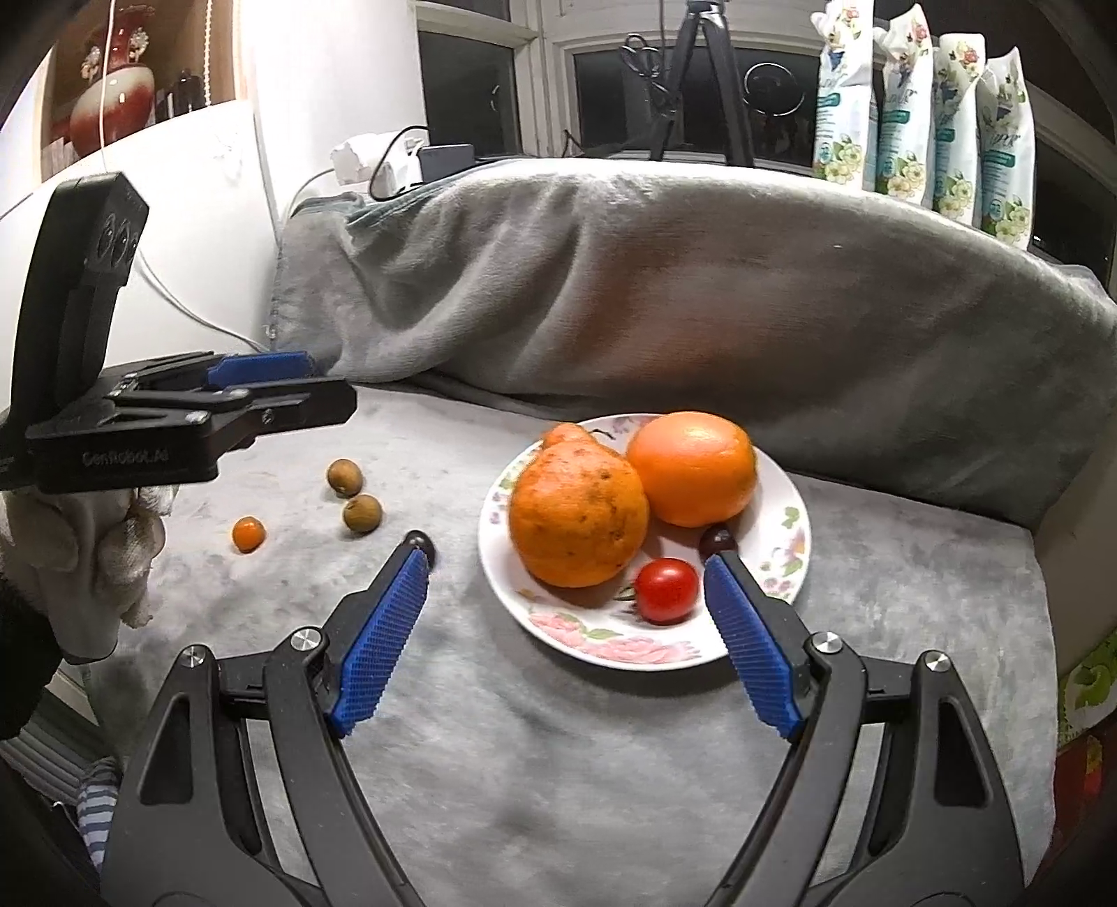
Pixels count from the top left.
**Determine the physical width of the brown fruit at <576, 505>. Use centimeters. Round it. Tell me briefly.**
The brown fruit at <576, 505>: about 7 centimetres.

**What's the 3D distance the brown fruit at <576, 505> to the floral plate at <595, 625>? Use centimeters. Round it. Tell me briefly.**
Just about 6 centimetres.

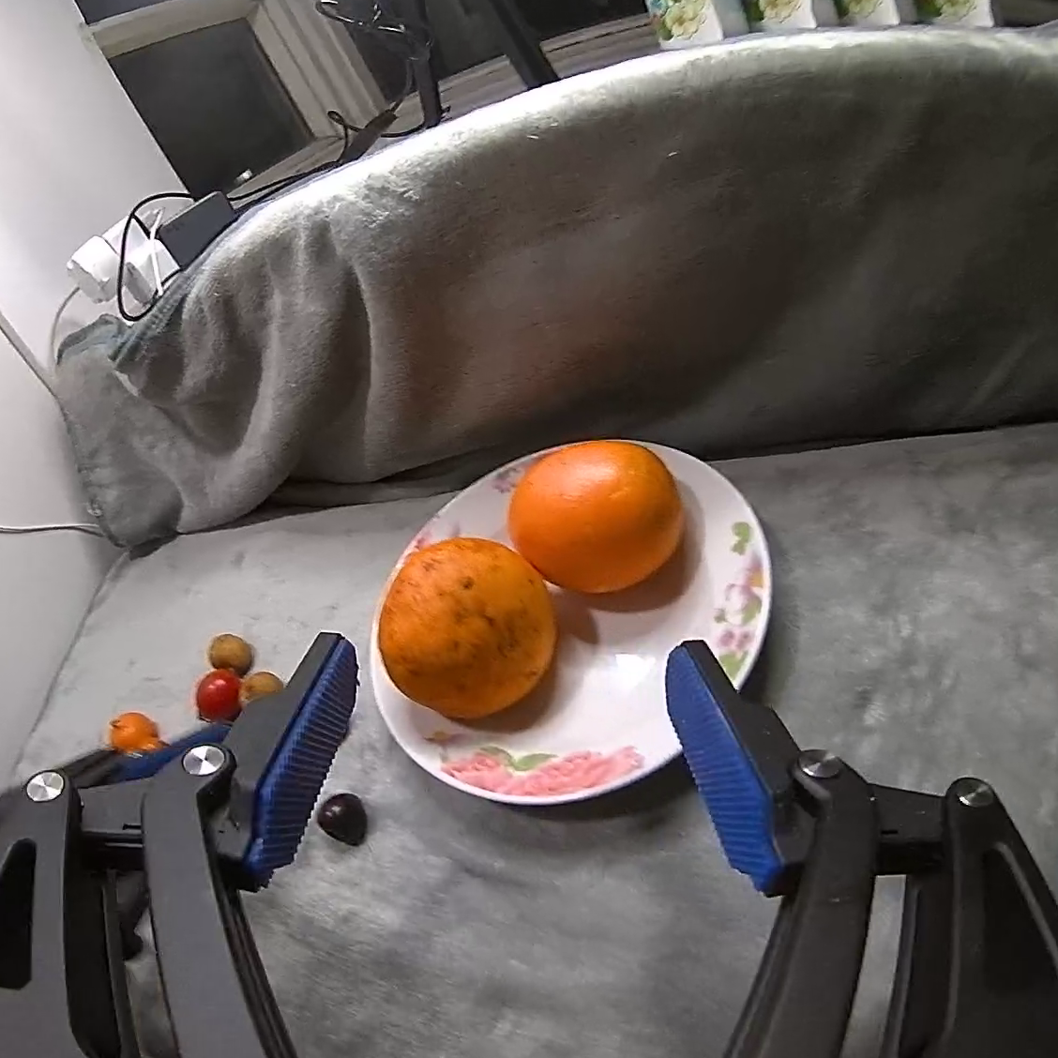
**What's the 3D distance the grey blanket at <759, 243> to the flowered white plate at <592, 730>? Use centimeters. Round it. Tell me briefly.**
Just about 21 centimetres.

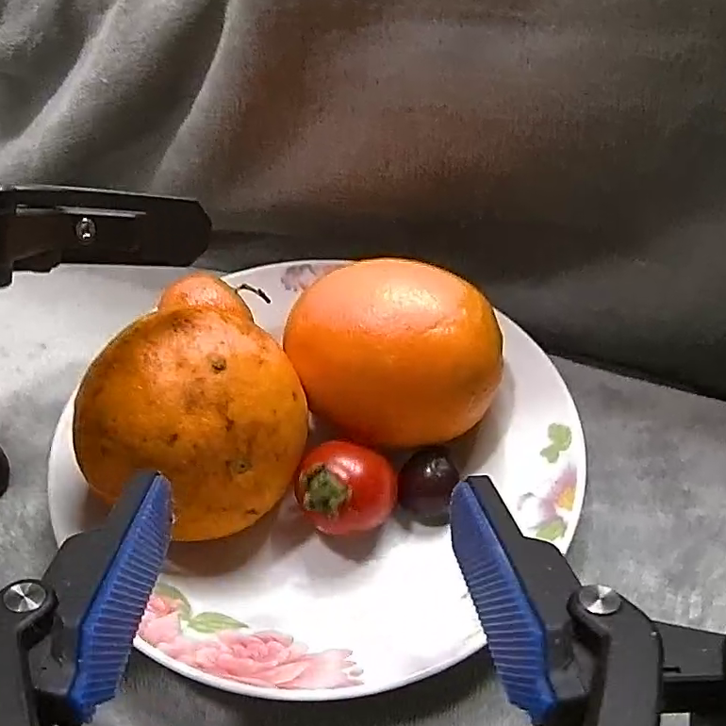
**What's the 3D distance the red tomato at <345, 484> to the plate at <272, 612>? Use centimeters. Round it. Tell me briefly.**
Just about 5 centimetres.

